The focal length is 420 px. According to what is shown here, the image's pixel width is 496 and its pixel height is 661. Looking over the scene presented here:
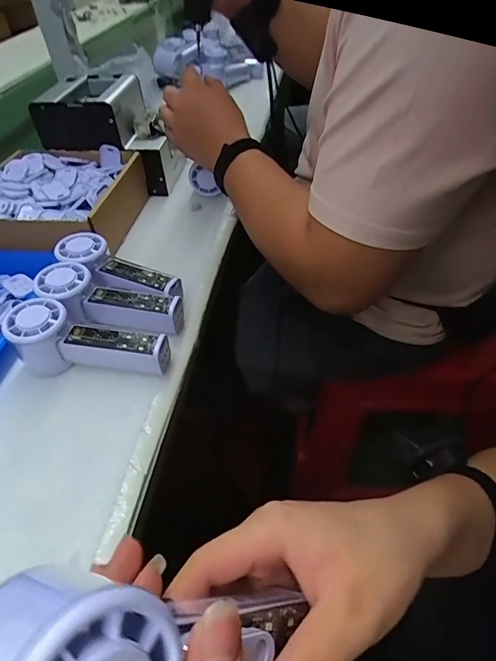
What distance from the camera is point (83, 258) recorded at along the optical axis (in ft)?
1.542

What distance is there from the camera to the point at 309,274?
415 mm

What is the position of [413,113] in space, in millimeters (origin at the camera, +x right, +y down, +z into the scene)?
(111, -145, 280)

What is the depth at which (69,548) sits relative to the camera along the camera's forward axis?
1.016 feet

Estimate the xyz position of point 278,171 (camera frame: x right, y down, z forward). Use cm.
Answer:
(3.4, -17.9, 47.0)

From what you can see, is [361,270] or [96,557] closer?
[96,557]

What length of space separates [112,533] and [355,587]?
19.4cm

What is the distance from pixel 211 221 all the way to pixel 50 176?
0.236 metres

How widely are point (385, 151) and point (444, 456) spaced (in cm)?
23.5

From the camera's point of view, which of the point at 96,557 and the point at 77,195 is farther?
the point at 77,195

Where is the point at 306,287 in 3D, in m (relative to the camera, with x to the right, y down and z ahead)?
(0.060, -0.044, 0.428)

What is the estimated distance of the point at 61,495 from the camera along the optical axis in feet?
1.114

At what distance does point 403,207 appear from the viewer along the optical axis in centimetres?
32.6

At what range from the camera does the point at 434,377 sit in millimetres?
631

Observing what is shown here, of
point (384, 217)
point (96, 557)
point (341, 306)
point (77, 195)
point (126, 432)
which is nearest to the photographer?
point (96, 557)

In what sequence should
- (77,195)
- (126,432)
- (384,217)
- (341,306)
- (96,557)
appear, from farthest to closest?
(77,195)
(341,306)
(126,432)
(384,217)
(96,557)

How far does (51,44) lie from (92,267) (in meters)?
0.498

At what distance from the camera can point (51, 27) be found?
0.690m

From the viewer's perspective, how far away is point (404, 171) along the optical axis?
0.308 metres

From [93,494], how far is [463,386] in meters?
0.554

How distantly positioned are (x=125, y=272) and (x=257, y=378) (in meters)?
0.257

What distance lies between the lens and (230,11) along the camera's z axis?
2.022 ft

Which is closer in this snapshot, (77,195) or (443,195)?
(443,195)
